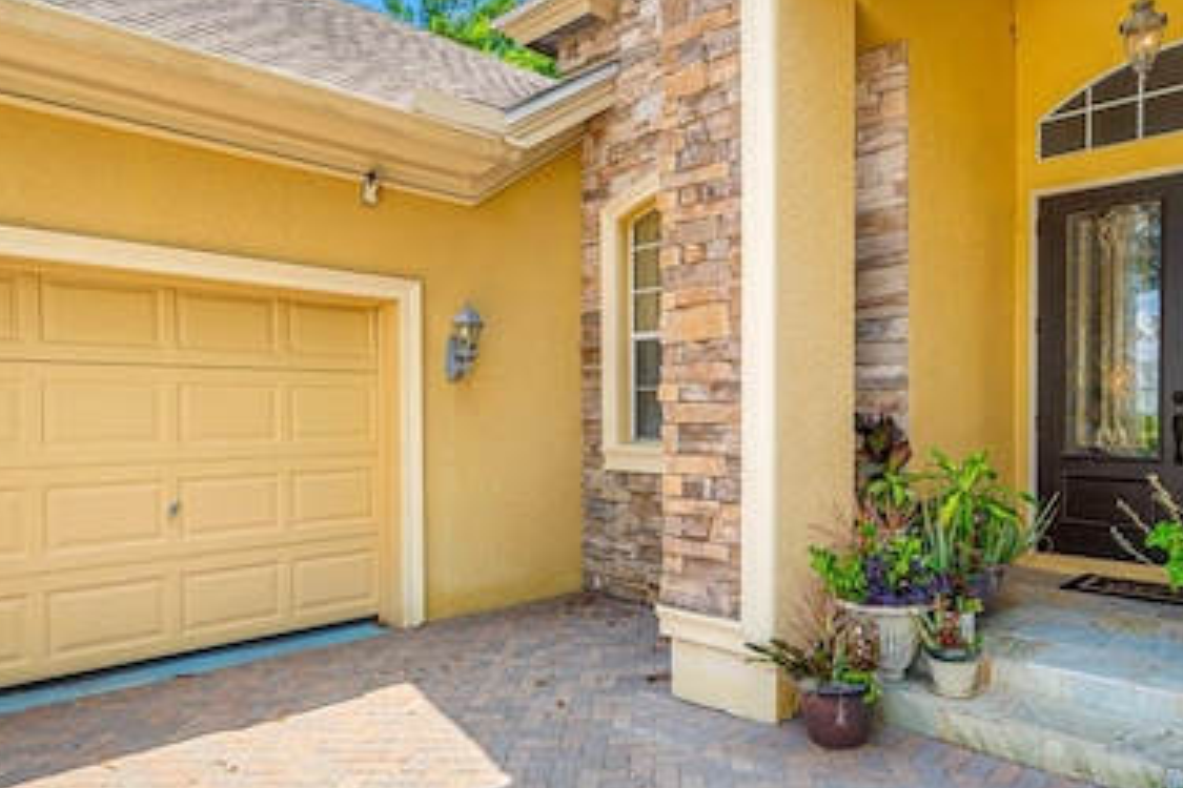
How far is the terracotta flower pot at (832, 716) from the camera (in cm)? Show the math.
Opposite edges: (799, 711), (874, 711)
Physical size ≈ 30.7 cm
Size in the image = 874 − 799 = 75 px
Focal length ≈ 840 px
Depth = focal length × physical size / size in the image = 840 × 30.7 / 75 = 343.8 cm
